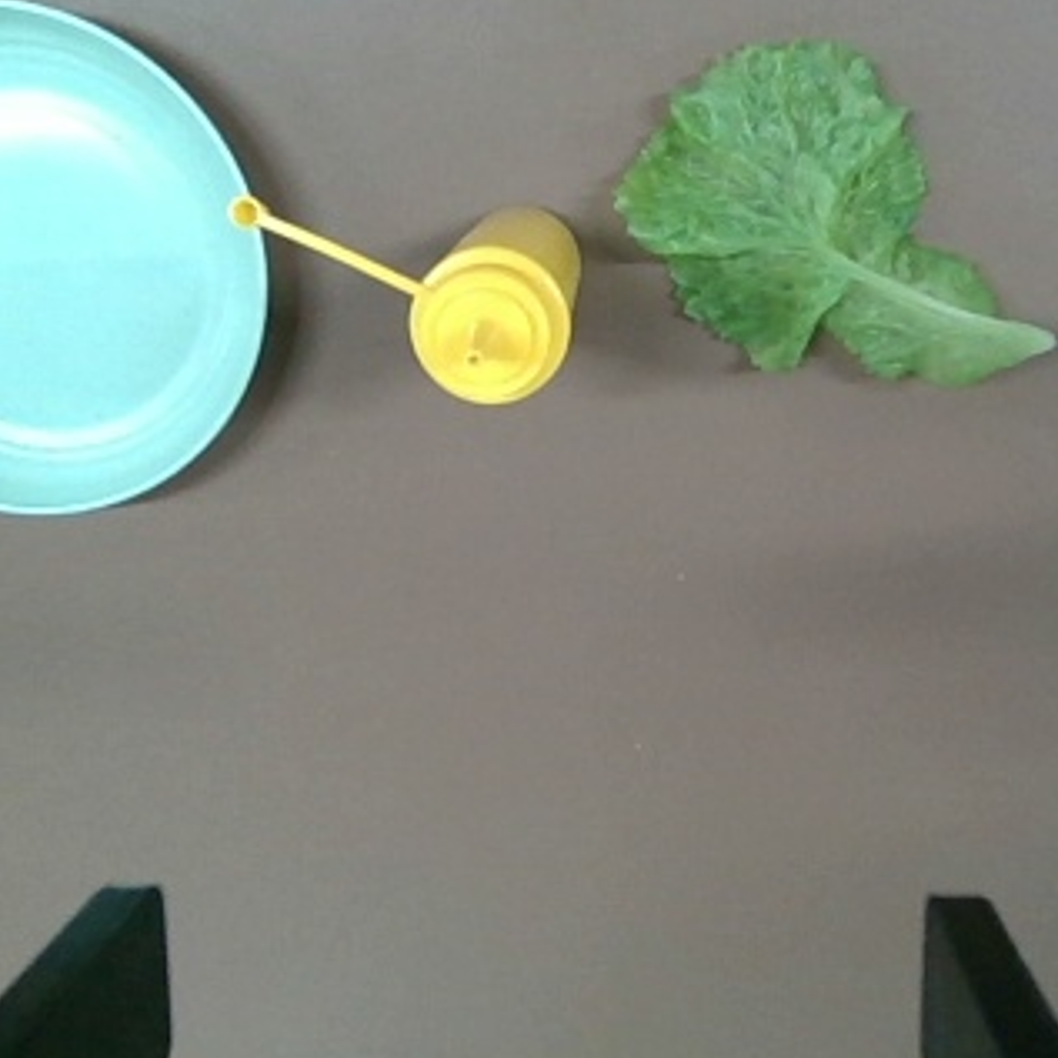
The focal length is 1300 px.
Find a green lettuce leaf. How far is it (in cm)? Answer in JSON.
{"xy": [779, 185], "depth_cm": 49.5}
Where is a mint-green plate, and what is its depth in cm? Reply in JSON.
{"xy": [8, 282], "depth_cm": 51.6}
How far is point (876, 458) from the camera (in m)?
0.542
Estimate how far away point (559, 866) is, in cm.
59.5
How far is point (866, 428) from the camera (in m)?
0.539
